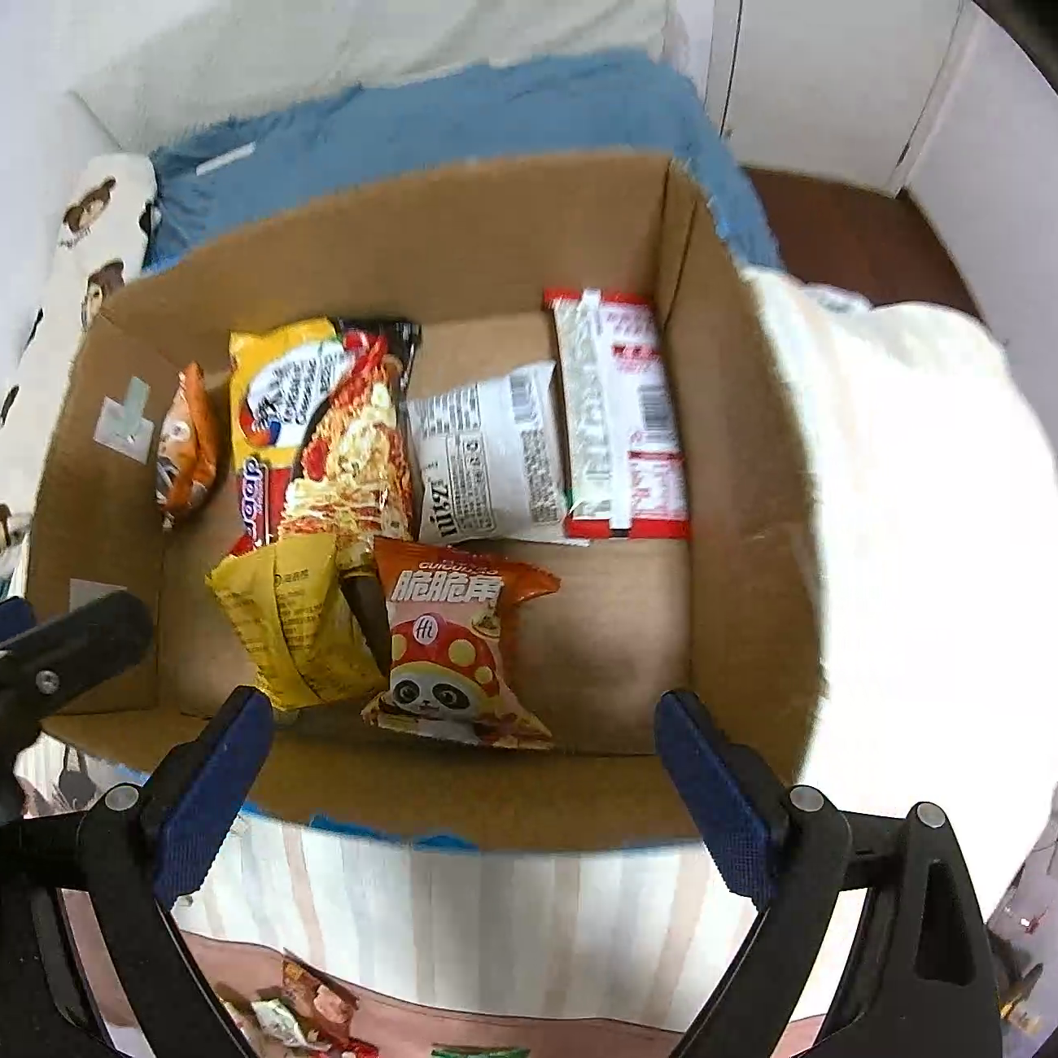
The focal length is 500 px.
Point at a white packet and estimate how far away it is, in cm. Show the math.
Position in the image: (486, 442)
Edges: (420, 474), (559, 452)
Apparent size = sqrt((559 - 420)^2 + (474 - 452)^2) = 141 px
True size: about 6.7 cm
Distance = focal length * true size / apparent size = 500 * 6.7 / 141 = 23.8 cm
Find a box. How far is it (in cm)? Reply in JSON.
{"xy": [458, 247], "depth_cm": 21.9}
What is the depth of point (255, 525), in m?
0.237
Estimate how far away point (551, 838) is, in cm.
11.9
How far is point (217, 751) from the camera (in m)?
0.082
